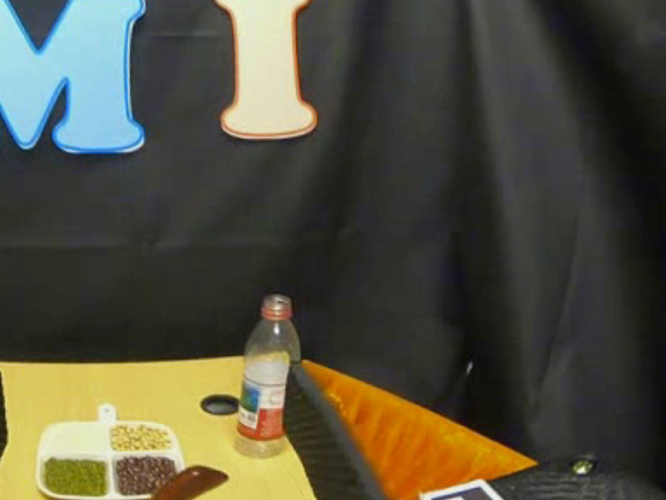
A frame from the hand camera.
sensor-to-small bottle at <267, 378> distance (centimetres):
55.0
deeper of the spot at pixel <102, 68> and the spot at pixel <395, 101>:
spot at pixel <395, 101>
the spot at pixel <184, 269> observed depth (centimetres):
89.6
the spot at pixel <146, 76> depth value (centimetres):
81.3
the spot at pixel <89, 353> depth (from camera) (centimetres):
87.4
